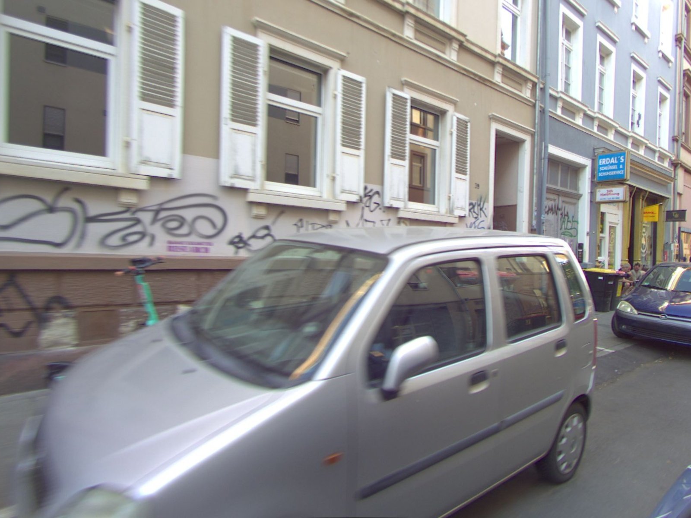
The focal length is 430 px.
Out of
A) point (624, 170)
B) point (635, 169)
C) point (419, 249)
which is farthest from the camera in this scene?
point (635, 169)

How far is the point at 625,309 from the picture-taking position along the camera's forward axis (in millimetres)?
7305

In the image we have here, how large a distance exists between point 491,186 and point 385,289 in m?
6.42

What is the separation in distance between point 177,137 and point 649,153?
1538 centimetres

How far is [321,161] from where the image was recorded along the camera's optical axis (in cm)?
628

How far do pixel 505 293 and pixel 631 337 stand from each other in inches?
213

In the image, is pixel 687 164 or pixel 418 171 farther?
pixel 687 164

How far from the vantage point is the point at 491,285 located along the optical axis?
382cm

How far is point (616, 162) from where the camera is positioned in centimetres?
1104

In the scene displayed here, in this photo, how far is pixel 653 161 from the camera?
47.5ft

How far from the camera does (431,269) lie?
2.45m

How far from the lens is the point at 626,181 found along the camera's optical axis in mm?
10904

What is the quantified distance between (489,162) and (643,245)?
8.97 metres

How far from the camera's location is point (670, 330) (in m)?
6.58

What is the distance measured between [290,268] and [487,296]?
7.32 feet

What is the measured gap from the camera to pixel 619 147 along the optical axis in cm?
1264

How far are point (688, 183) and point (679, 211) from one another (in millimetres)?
2847

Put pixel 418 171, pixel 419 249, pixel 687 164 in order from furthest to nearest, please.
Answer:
pixel 687 164 → pixel 418 171 → pixel 419 249

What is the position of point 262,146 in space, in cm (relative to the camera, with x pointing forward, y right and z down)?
(546, -105, -137)

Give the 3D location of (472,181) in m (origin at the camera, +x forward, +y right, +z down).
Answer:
(8.28, 2.48, -1.44)

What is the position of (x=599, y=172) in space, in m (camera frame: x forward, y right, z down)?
(11.45, 6.89, -2.26)

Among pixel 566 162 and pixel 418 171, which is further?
pixel 566 162

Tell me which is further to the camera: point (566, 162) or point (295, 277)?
point (566, 162)
